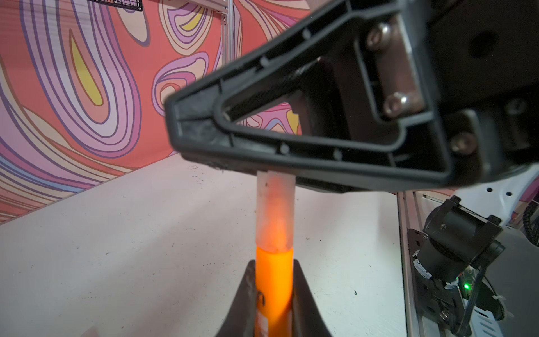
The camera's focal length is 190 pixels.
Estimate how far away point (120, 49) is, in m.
0.488
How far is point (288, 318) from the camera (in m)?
0.062
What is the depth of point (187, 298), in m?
0.288
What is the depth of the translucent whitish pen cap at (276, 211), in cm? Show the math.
True span: about 1.5 cm
Edges: (256, 211), (293, 212)
Span in the image = sqrt((293 - 256)^2 + (212 - 211)^2) = 37 px
Distance = focal length * true span / span in the image = 190 * 1.5 / 37 = 7.7 cm
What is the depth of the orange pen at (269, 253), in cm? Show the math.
True span: about 1.4 cm
Edges: (256, 253), (293, 254)
Span in the image = sqrt((293 - 256)^2 + (254 - 253)^2) = 37 px
Distance = focal length * true span / span in the image = 190 * 1.4 / 37 = 7.2 cm
